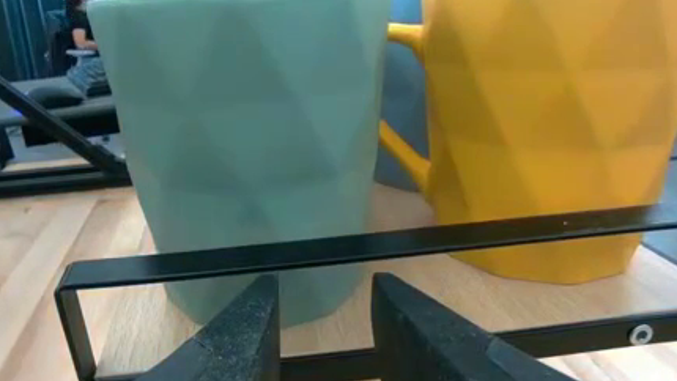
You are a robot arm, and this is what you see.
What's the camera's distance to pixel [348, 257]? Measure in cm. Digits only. 13.6
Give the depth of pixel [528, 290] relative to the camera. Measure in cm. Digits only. 18.6
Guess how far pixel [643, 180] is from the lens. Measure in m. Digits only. 0.183
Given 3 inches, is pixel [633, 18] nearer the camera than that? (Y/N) N
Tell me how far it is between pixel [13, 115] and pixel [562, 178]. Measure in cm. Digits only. 97.2
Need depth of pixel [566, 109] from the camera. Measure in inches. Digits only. 6.7
